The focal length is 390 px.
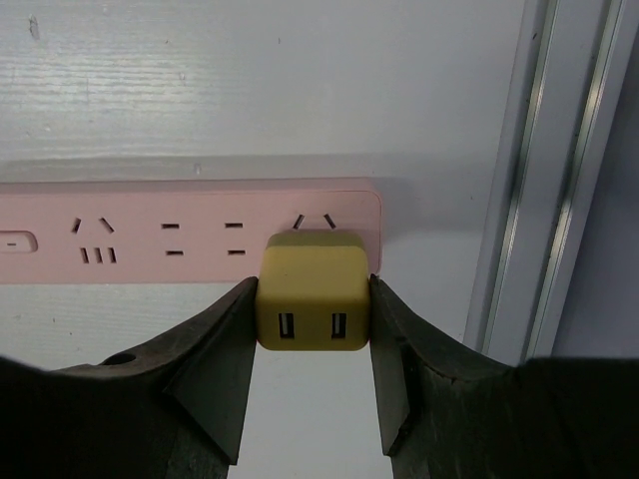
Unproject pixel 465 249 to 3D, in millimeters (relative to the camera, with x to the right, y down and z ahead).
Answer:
(72, 6, 203)

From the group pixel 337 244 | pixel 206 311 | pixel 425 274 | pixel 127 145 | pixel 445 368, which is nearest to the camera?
pixel 445 368

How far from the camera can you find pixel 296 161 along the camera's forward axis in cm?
18.7

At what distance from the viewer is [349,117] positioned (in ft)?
0.59

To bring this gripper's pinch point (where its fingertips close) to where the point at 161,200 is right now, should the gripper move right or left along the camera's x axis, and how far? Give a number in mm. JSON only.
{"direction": "left", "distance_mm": 65}

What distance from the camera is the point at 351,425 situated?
0.25 meters

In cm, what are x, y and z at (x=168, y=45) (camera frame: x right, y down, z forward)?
(-6.9, -8.4, 16.9)

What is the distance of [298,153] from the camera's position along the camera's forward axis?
18.6cm

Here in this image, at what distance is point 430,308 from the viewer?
0.707ft

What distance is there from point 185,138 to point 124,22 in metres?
0.05

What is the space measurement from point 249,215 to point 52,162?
105 millimetres

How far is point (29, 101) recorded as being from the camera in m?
0.18

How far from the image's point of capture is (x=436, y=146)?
0.18 m

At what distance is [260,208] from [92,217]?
7.3 centimetres

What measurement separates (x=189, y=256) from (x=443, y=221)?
12.4 centimetres

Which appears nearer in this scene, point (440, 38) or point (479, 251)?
point (440, 38)

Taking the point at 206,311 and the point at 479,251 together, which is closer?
the point at 206,311

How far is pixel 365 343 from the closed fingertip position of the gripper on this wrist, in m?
0.03

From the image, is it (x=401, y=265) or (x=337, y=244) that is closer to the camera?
(x=337, y=244)

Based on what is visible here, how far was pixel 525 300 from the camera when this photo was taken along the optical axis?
22.2cm

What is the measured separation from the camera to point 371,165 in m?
0.19

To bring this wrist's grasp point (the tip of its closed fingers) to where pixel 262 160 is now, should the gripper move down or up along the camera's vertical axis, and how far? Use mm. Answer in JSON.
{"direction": "up", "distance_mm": 55}

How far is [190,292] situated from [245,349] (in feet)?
0.34

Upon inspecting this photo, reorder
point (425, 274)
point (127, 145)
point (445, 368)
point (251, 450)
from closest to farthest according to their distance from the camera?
1. point (445, 368)
2. point (127, 145)
3. point (425, 274)
4. point (251, 450)

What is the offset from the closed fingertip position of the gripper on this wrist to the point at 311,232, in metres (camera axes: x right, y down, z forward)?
(-0.002, -0.021, 0.021)

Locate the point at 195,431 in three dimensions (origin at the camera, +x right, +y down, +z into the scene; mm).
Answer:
(-27, 39, 78)
